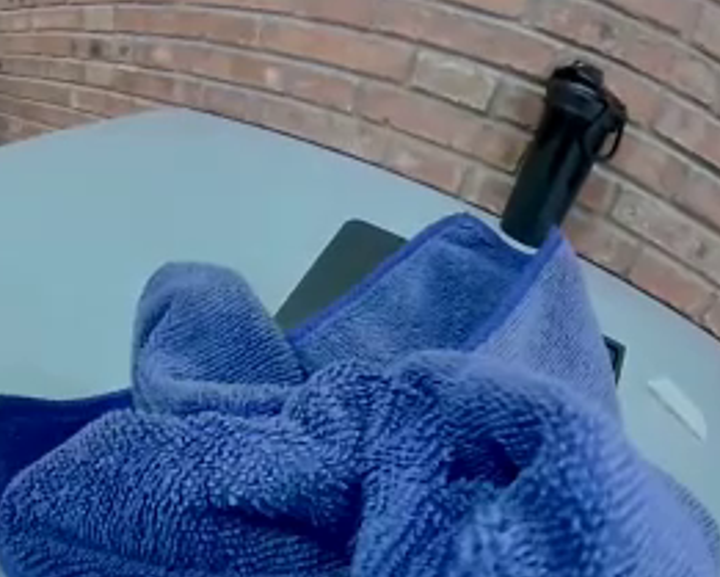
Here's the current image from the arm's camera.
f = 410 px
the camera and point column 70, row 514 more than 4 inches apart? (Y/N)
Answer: N
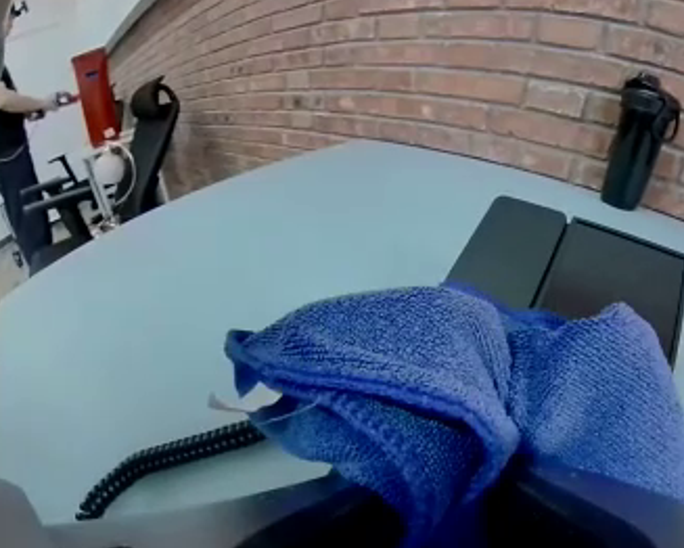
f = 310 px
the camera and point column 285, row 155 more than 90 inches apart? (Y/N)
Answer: N
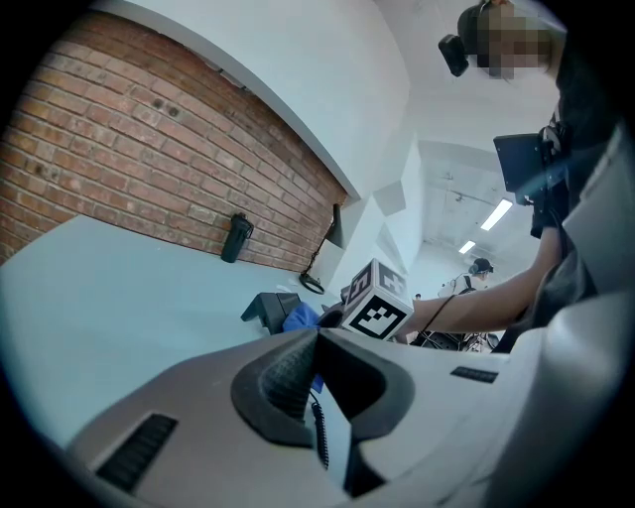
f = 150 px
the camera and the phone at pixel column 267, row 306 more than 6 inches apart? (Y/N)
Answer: Y
